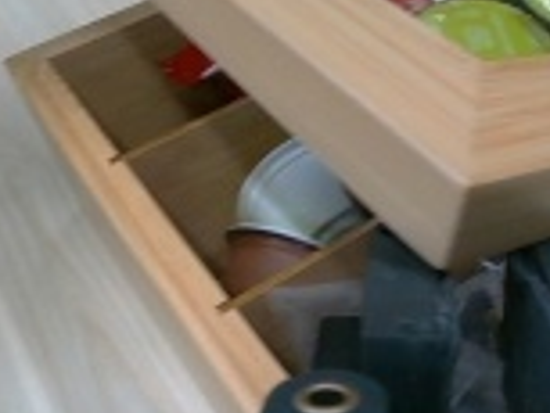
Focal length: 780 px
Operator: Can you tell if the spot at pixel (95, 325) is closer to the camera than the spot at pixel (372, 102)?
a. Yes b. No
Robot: b
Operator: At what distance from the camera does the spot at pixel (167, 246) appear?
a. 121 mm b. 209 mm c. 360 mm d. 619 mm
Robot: b
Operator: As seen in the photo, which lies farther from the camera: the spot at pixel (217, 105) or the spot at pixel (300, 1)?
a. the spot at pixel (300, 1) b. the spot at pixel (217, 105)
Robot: b
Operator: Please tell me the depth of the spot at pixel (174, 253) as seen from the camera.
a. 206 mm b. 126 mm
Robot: a
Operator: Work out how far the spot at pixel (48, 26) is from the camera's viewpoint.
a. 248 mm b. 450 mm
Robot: b
